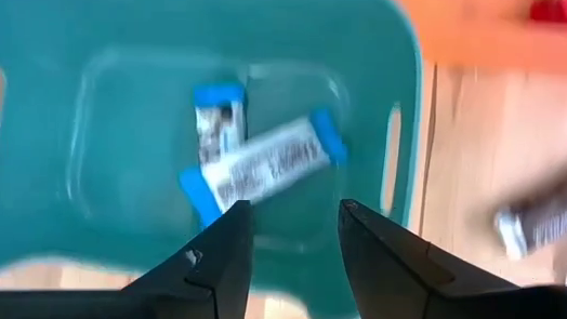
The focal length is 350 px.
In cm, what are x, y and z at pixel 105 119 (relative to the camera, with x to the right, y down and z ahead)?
(-11.5, -2.6, 22.2)

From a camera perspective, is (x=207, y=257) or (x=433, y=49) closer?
(x=207, y=257)

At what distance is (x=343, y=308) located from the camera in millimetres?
143

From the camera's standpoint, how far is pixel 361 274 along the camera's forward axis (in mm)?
90

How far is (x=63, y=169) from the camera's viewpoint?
0.214m

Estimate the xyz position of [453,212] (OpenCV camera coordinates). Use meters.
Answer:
(0.102, 0.032, 0.214)

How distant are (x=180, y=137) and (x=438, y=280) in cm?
18.6

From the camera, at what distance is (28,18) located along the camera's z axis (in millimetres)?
173

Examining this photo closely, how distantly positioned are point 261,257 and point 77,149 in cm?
13.6

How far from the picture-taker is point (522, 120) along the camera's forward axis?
0.707 ft

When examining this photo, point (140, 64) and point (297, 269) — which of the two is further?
point (140, 64)

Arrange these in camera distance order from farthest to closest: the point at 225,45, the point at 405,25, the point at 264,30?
the point at 225,45, the point at 264,30, the point at 405,25

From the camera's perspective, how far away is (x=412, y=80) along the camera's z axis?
14.3cm

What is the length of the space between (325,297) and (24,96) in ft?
0.617

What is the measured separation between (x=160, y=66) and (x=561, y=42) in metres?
0.218

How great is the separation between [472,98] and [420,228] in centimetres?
8.5

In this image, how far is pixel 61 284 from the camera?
8.70 inches

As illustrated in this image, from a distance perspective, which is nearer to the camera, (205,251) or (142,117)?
(205,251)

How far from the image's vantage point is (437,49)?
0.712 ft

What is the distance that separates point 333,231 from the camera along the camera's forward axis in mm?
210

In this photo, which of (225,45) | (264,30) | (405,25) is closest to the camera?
(405,25)

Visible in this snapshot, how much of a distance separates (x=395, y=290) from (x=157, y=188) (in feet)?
0.582

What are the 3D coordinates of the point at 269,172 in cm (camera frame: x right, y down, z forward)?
(-0.8, 0.7, 19.9)
